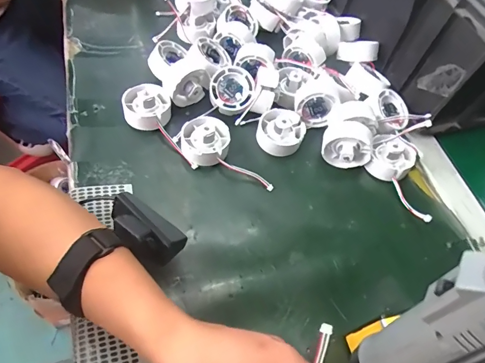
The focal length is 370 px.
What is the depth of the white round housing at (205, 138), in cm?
41.9
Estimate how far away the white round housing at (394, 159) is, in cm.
43.1
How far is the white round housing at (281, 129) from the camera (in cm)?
44.1
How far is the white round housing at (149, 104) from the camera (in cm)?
43.4
